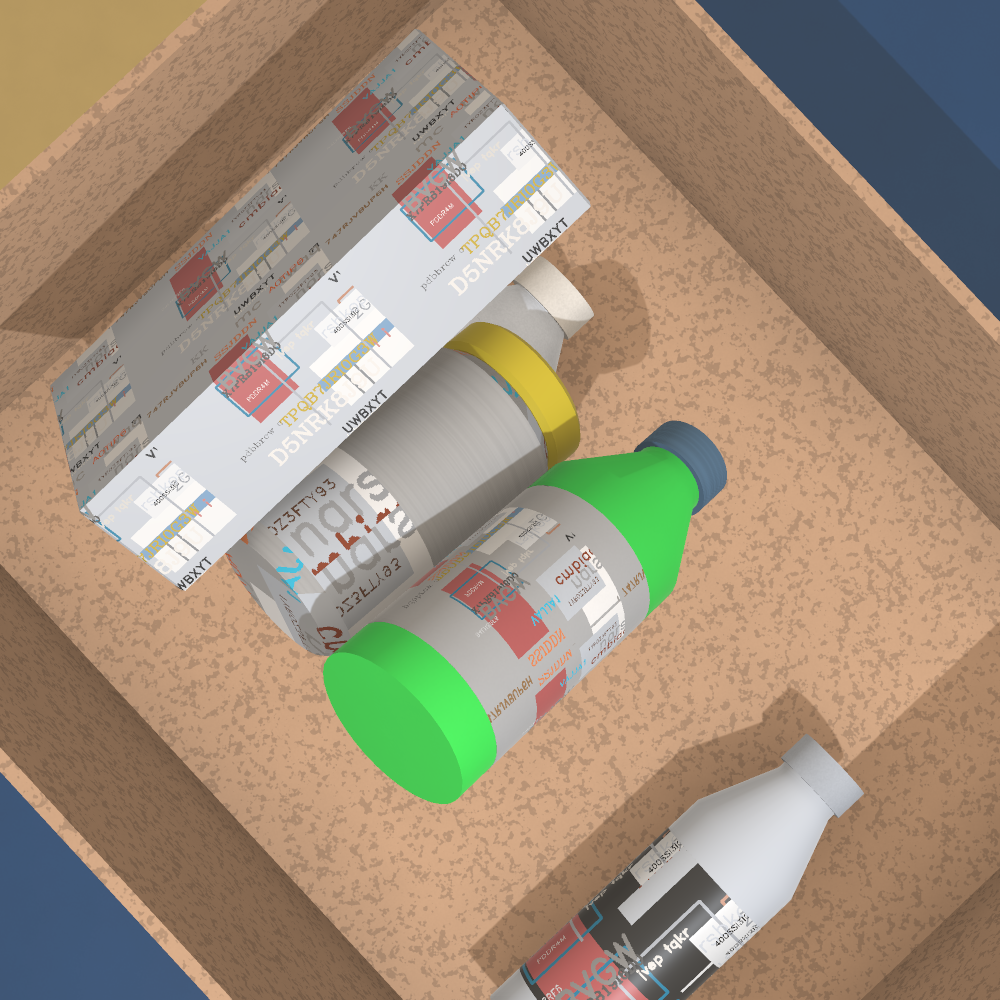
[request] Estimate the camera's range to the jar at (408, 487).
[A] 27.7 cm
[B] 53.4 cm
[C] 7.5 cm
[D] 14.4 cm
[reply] B
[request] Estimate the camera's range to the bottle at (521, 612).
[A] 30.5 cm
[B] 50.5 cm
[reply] B
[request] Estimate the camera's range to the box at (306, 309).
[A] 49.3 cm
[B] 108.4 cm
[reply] A
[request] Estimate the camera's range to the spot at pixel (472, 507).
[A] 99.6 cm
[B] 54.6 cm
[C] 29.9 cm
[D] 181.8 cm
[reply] B
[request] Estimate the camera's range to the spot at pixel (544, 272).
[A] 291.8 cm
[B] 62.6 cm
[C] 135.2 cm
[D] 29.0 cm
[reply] B
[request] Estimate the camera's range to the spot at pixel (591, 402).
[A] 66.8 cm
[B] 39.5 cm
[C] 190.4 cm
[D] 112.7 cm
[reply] A
